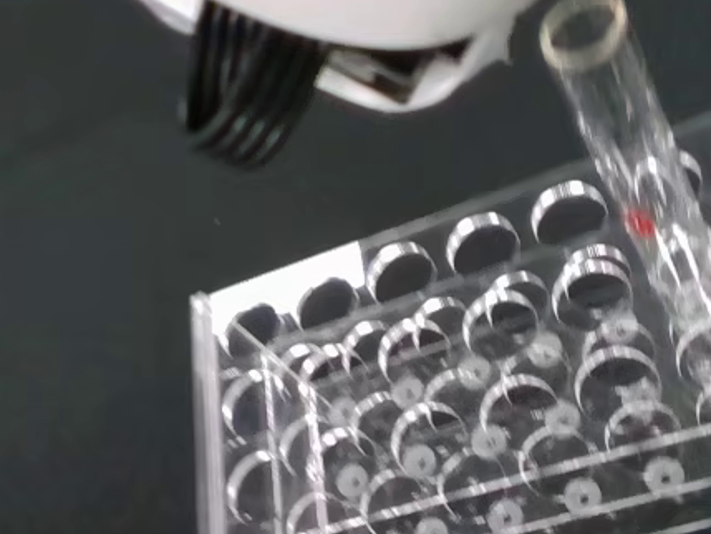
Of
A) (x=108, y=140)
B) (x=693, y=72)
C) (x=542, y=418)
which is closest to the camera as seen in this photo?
(x=542, y=418)

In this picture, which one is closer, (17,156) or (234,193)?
(234,193)

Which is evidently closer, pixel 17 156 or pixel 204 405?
pixel 204 405

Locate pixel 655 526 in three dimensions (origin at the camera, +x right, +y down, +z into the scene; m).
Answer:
(0.085, 0.074, 0.286)

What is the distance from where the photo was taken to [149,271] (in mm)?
412

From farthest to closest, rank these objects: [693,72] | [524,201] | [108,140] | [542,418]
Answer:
1. [108,140]
2. [693,72]
3. [542,418]
4. [524,201]

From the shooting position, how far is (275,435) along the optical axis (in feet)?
0.989

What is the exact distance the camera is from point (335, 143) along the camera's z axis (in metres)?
0.402

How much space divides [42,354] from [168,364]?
0.211 ft

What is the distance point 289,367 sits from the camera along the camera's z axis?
1.039 feet

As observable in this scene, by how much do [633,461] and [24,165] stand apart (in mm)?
317

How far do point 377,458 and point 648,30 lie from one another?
0.180m

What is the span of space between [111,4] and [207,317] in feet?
0.878

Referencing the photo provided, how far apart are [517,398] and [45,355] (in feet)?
0.678

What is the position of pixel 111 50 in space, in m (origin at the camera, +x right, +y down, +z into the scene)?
(-0.116, -0.103, 0.487)

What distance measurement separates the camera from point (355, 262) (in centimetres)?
28.4

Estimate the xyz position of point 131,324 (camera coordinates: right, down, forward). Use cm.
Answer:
(-8.9, 2.3, 40.4)

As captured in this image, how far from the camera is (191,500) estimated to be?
35.5 centimetres

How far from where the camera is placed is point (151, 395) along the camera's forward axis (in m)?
0.383

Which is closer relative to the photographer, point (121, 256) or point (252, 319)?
point (252, 319)

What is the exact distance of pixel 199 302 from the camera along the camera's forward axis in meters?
0.293

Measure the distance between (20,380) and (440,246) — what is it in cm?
21.6

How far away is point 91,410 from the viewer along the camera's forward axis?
0.391 m
